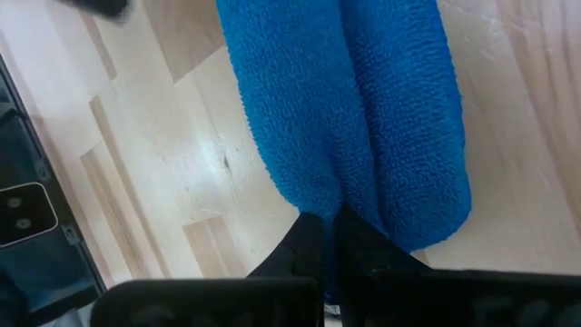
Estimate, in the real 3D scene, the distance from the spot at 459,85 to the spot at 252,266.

5.0 in

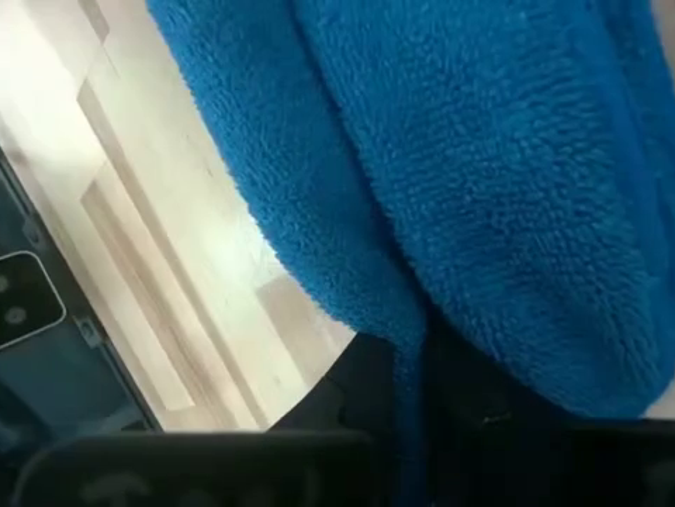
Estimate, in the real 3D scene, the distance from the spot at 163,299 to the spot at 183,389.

2.0 in

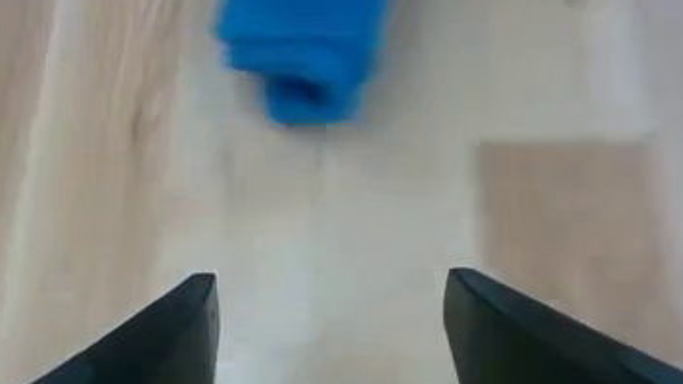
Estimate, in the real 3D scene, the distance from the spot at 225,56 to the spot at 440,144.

2.5 in

